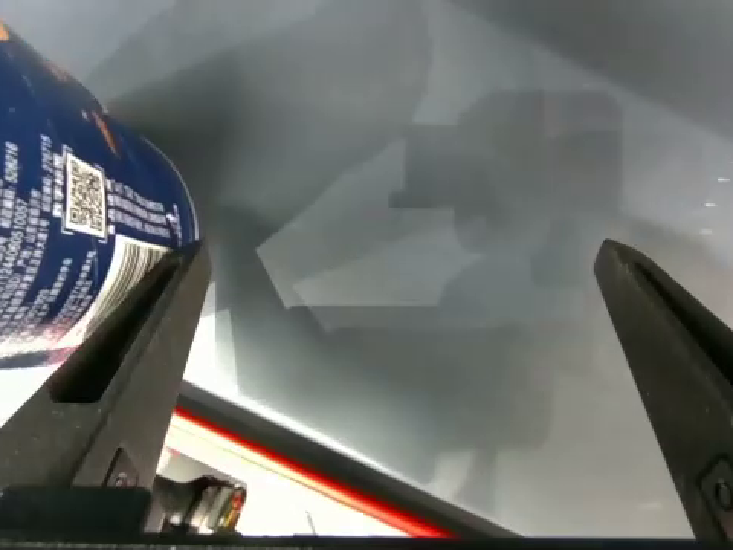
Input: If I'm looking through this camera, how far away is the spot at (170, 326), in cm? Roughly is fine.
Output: 10 centimetres
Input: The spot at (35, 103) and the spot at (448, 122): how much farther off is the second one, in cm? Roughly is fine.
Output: 7 centimetres
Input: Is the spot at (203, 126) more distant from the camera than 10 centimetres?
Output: yes
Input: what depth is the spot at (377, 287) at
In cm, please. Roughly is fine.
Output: 15 centimetres
